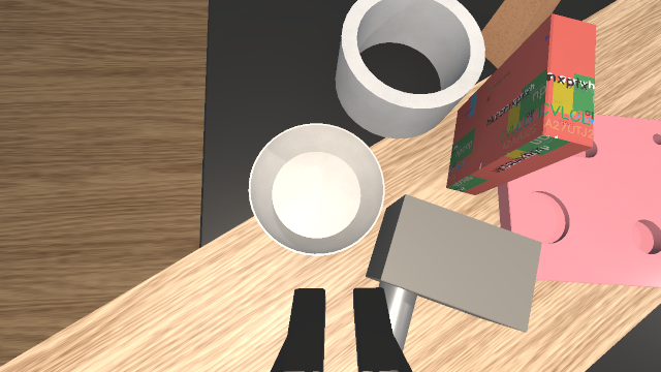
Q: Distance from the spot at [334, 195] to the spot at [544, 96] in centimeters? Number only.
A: 13.3
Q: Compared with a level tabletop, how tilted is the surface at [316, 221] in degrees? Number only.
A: 0
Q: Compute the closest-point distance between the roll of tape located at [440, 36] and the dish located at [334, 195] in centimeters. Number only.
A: 2.0
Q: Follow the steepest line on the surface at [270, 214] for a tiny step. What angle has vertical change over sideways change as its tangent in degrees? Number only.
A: 60
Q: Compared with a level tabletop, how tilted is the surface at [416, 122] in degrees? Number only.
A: 90
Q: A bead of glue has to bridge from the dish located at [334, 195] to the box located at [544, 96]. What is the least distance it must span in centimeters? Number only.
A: 5.2
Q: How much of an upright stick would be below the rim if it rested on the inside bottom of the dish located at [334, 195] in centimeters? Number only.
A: 2.2
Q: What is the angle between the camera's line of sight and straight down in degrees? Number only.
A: 15
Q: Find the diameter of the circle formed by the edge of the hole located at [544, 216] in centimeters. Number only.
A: 3.7
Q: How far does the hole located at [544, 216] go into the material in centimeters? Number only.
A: 0.4
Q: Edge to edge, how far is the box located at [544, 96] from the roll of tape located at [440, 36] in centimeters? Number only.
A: 0.7
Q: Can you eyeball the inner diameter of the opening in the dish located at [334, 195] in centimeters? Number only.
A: 8.5
